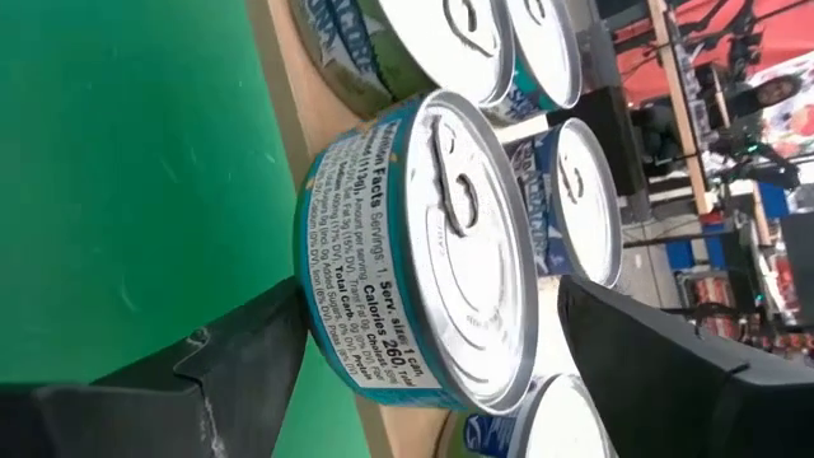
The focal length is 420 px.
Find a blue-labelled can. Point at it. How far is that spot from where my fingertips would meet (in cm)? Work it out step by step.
Where the fingertips would meet: pixel (445, 296), depth ≈ 10.9 cm
Blue-labelled can: pixel (413, 256), depth ≈ 8.5 cm
Ahead = object depth - fingertip depth = 8.5 - 10.9 = -2.4 cm
Right of the fingertips ≈ -0.9 cm
Down from the fingertips ≈ -1.2 cm
Distance = sqrt(ahead^2 + right^2 + down^2) = sqrt((-2.4)^2 + (-0.9)^2 + (-1.2)^2) = 2.8 cm
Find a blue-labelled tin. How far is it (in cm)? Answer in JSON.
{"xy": [552, 428], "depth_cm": 13.6}
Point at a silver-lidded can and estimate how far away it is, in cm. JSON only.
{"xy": [394, 48], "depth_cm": 11.3}
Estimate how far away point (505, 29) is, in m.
0.165
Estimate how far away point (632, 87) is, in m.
2.884
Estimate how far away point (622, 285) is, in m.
3.012
